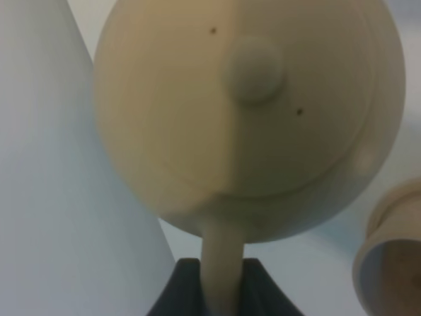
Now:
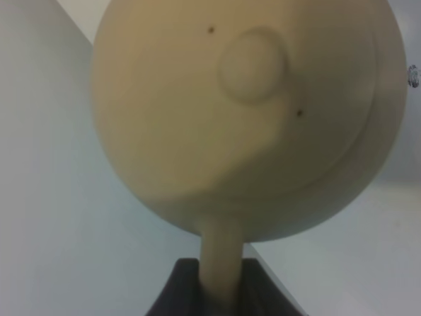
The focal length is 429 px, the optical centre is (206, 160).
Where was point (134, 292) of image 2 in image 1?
[9, 238]
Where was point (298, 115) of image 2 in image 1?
moved
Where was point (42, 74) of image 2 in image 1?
out of view
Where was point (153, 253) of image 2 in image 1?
[43, 201]
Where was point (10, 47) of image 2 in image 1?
out of view
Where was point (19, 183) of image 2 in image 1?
out of view
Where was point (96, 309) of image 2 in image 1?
out of view
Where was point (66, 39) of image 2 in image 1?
out of view
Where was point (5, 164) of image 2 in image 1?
out of view
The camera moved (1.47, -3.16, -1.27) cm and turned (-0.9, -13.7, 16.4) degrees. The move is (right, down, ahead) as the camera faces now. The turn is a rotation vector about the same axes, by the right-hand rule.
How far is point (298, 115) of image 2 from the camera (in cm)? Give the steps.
In image 1: it moved, so can't triangulate
Depth ≈ 8.3 cm
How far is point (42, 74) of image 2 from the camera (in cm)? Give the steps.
In image 1: out of view, so can't triangulate
Depth ≈ 38.5 cm
